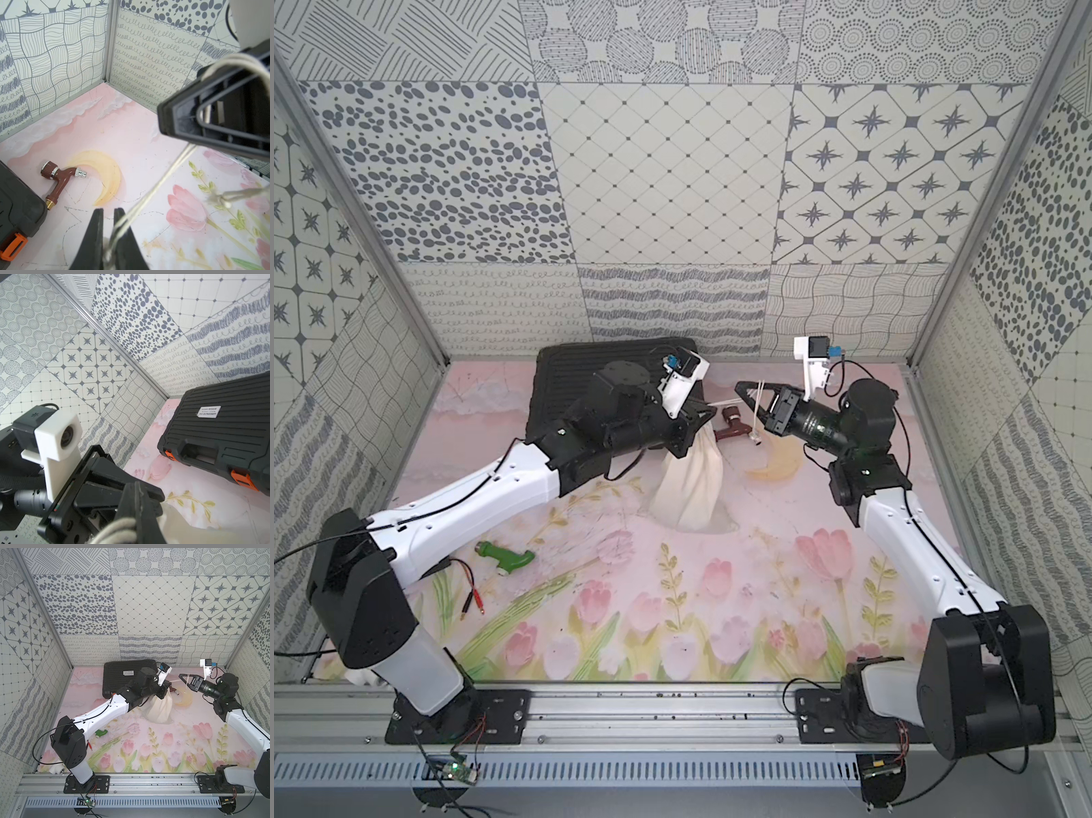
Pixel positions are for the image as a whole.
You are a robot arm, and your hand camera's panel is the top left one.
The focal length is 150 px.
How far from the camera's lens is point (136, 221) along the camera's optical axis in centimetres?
36.1

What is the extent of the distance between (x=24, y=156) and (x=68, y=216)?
199mm

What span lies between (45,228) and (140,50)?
2.035 feet

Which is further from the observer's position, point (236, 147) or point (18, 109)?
point (18, 109)

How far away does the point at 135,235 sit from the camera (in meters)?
0.344

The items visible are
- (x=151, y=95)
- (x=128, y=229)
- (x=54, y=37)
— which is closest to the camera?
(x=128, y=229)

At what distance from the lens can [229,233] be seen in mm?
410

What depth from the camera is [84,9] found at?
45.4 centimetres

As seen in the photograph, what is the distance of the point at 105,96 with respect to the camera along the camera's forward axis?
2.053ft

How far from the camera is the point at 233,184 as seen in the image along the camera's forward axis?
0.504 meters

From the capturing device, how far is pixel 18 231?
23.2cm

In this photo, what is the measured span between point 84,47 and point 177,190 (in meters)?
0.543

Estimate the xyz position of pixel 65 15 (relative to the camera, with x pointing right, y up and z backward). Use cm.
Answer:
(-20.4, 32.9, -40.8)

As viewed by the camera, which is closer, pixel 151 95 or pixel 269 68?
pixel 269 68

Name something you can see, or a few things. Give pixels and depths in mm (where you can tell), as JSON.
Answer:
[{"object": "pale cords", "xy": [159, 184]}, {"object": "brown tap", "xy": [58, 179], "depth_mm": 344}]

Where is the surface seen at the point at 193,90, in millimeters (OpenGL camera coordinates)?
(27, 20, -78)

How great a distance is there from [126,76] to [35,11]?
0.420 m

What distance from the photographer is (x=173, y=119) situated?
0.074m
